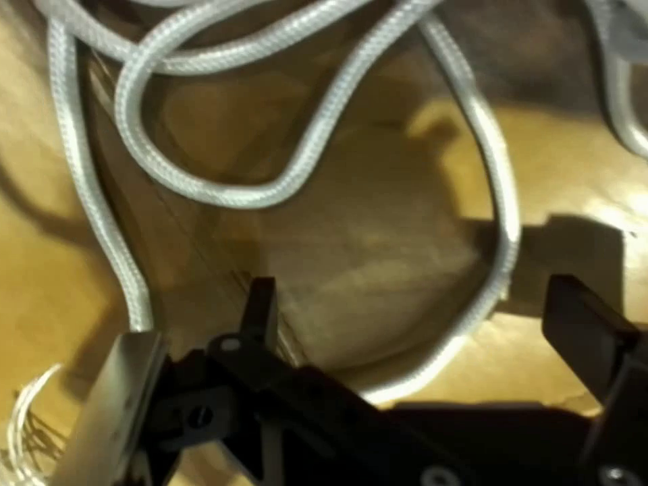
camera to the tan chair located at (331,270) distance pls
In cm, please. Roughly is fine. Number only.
16
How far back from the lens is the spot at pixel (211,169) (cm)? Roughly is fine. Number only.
14
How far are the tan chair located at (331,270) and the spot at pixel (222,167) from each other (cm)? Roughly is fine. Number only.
5
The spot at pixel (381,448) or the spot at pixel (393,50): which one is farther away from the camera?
spot at pixel (393,50)
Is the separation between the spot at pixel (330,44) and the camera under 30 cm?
Yes.
